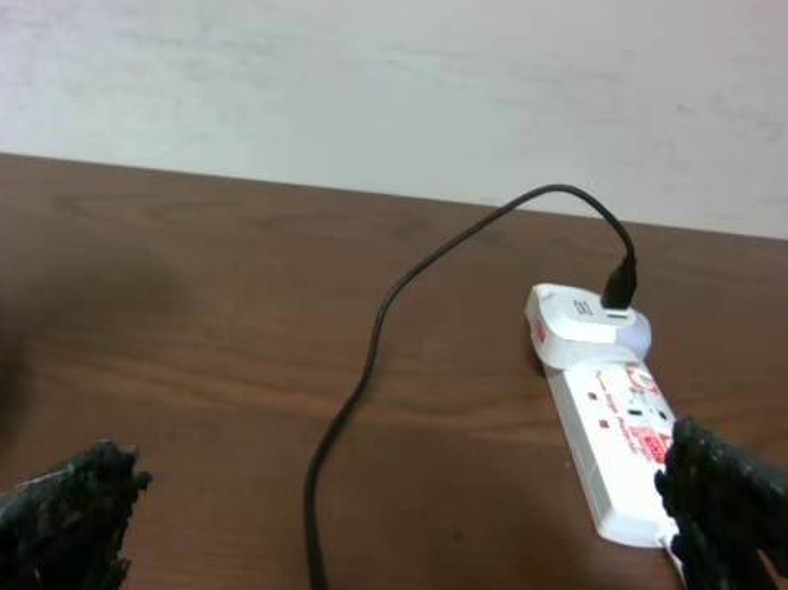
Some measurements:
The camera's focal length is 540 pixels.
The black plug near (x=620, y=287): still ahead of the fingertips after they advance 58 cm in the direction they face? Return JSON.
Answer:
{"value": false}
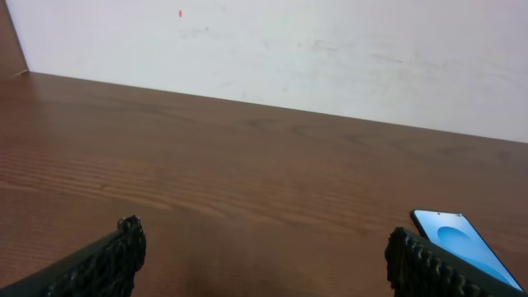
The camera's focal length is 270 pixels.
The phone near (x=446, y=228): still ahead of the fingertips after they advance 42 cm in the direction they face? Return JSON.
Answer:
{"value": false}
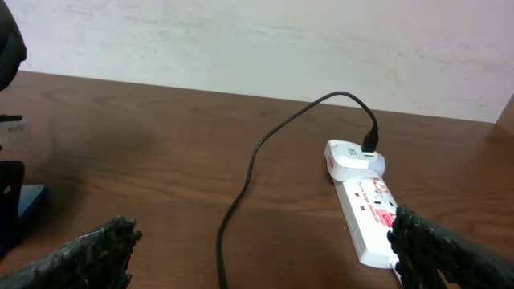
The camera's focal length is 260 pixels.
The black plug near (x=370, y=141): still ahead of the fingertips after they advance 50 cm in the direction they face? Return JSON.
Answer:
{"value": false}
